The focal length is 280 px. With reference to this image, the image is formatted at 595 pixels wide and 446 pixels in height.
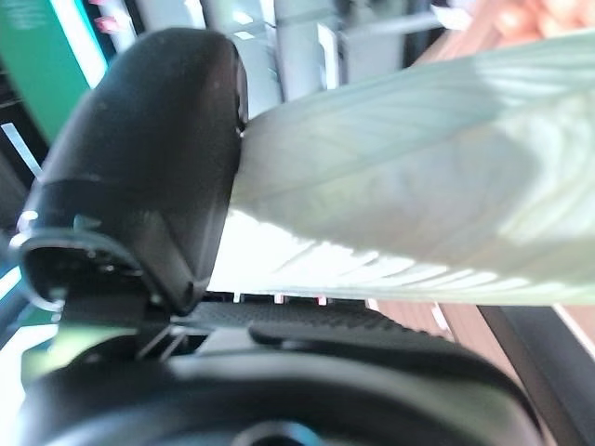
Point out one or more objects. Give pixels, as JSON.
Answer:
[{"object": "cabbage", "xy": [418, 177]}]

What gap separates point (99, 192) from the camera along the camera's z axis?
52mm
